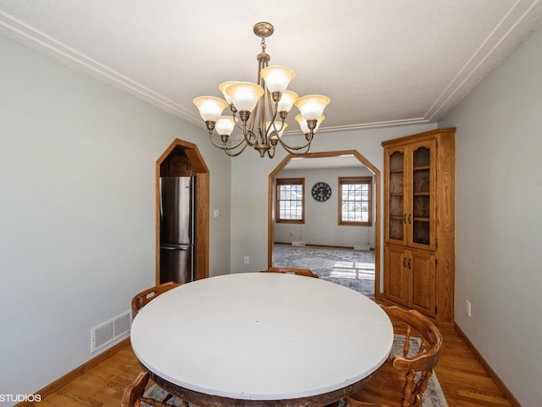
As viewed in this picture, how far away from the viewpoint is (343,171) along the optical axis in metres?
8.00

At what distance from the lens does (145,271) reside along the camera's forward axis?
9.08 ft

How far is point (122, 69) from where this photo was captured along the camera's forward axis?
6.94ft

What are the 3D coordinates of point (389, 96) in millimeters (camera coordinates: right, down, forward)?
(1145, -1035, 2679)

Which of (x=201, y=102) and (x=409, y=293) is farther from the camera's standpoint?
(x=409, y=293)

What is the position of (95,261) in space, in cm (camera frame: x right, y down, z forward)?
(-143, 47, 224)

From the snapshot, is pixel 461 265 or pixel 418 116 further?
pixel 418 116

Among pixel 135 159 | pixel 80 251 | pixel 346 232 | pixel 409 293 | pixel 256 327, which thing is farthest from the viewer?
pixel 346 232

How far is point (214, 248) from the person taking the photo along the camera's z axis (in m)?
3.98

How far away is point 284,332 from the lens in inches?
47.6

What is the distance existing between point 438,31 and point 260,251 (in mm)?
3372

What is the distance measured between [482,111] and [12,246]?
3576mm

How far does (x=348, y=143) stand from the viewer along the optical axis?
3881 mm

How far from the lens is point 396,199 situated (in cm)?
353

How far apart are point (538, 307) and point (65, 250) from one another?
10.1 ft

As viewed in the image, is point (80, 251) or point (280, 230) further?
point (280, 230)

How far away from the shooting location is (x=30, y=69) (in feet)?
5.91

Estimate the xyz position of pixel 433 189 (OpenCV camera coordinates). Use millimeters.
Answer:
(1778, -151, 3044)

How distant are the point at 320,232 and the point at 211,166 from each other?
5.07 metres

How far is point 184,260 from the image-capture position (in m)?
3.74

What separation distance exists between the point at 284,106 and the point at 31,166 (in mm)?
1706

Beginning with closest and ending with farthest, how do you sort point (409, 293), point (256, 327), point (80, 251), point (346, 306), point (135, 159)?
point (256, 327) < point (346, 306) < point (80, 251) < point (135, 159) < point (409, 293)

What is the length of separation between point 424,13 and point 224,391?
78.0 inches
